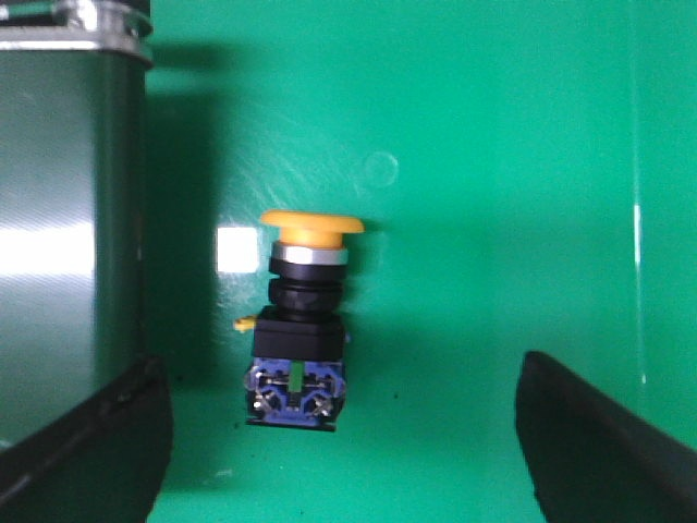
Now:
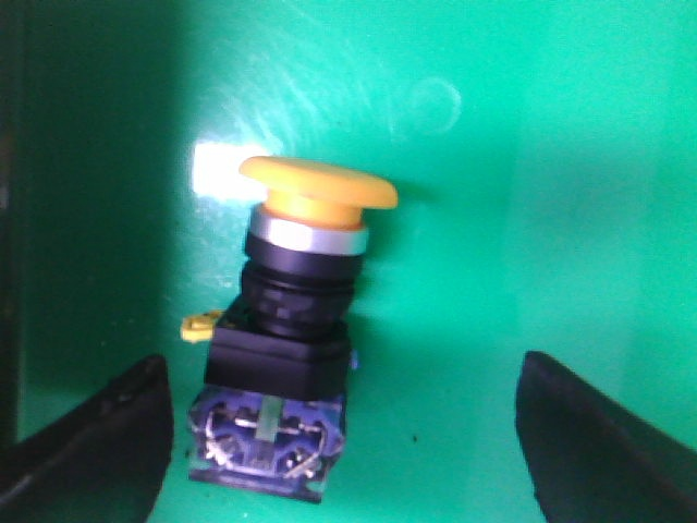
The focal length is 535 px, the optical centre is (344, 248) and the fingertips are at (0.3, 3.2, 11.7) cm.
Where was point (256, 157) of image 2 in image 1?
[270, 211]
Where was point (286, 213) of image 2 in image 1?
[295, 241]
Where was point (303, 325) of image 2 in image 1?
[312, 312]
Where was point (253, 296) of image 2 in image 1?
[279, 297]
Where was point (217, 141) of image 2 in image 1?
[242, 206]
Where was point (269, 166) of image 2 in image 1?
[280, 213]
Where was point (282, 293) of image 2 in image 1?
[297, 292]
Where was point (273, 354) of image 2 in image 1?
[295, 333]
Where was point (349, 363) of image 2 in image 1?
[344, 338]
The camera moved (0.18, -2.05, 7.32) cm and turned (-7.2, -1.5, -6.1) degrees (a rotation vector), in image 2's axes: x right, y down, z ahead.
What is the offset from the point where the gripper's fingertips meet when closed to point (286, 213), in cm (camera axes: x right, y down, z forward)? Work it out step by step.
In image 1: (295, 241)
Lens distortion: small
Corrected for the turn = (295, 241) rotated by (7.2, 1.5, 6.1) degrees = (313, 169)
Shift in y = 169 - 213 = -44 px
Pixels from centre = 169 - 248 = -79 px
Depth = (focal length * move down - pixels from centre * move ahead) / shift = (535 * (-2.05) - (-79) * 7.32) / (-44) = (-1096.75 - (-578.28)) / (-44) = -518.47 / (-44) = 11.8 cm
Right of the camera = (x - centre x) * depth / focal length = (286 - 344) * 11.8 / 535 = -1.3 cm
Down from the camera = (y - centre y) * depth / focal length = (213 - 248) * 11.8 / 535 = -0.8 cm
From the fingertips = (right, down, depth) - fingertips = (-1.3, -0.8, 11.8) - (0.3, 3.2, 11.7) = (-1.6, -4.0, 0.1) cm
Would closing now pinch that exact spot? no
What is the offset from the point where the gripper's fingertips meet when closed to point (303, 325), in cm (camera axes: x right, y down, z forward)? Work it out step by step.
In image 1: (312, 312)
Lens distortion: small
Corrected for the turn = (312, 312) rotated by (7.2, 1.5, 6.1) degrees = (323, 242)
Shift in y = 242 - 325 = -83 px
Pixels from centre = 242 - 248 = -6 px
Depth = (focal length * move down - pixels from centre * move ahead) / shift = (535 * (-2.05) - (-6) * 7.32) / (-83) = (-1096.75 - (-43.92)) / (-83) = -1052.83 / (-83) = 12.7 cm
Right of the camera = (x - centre x) * depth / focal length = (303 - 344) * 12.7 / 535 = -1.0 cm
Down from the camera = (y - centre y) * depth / focal length = (325 - 248) * 12.7 / 535 = 1.8 cm
From the fingertips = (right, down, depth) - fingertips = (-1.0, 1.8, 12.7) - (0.3, 3.2, 11.7) = (-1.3, -1.4, 1.0) cm
Would closing now pinch that exact spot? no
